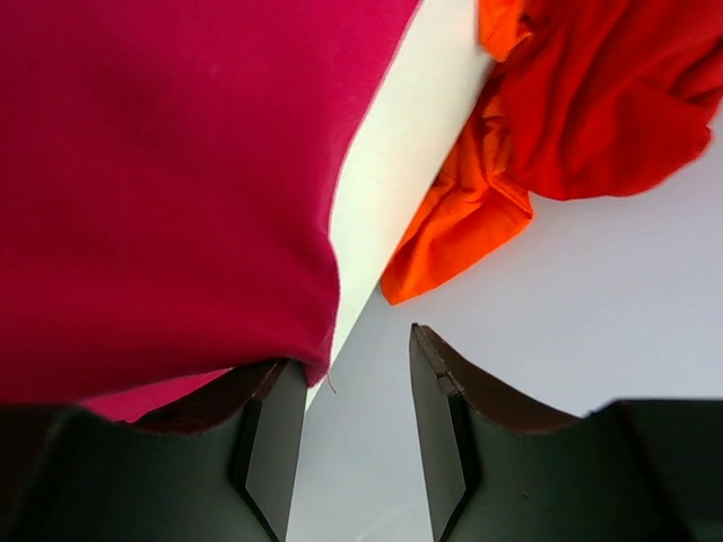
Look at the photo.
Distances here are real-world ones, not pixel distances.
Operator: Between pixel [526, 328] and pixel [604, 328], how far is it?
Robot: 5.9 cm
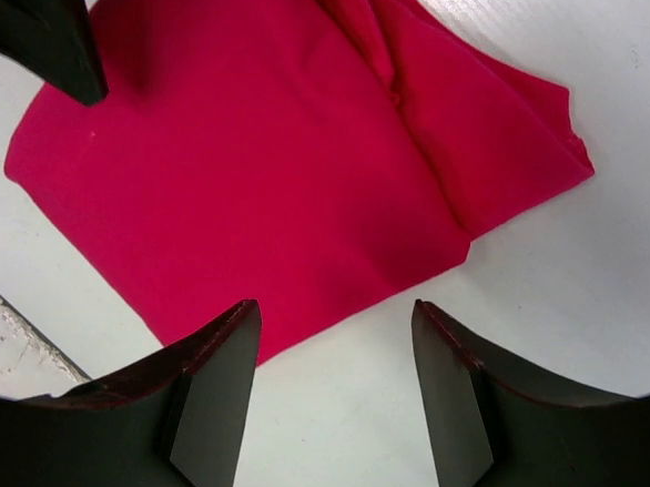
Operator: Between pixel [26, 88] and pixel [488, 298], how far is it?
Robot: 28.6 cm
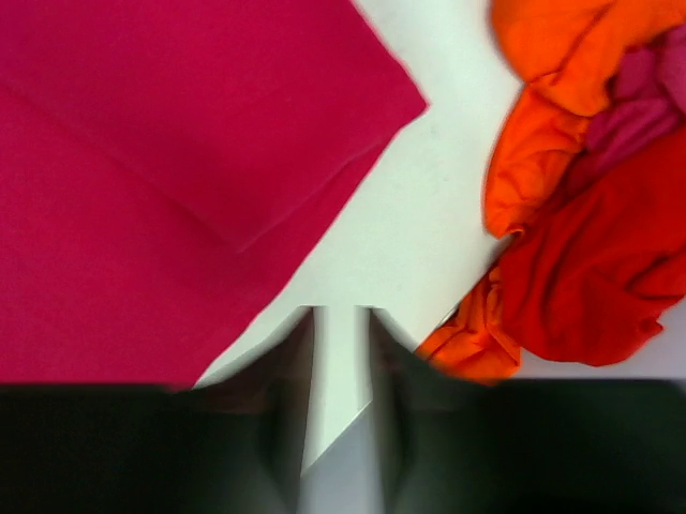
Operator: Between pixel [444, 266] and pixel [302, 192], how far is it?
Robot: 17.7 cm
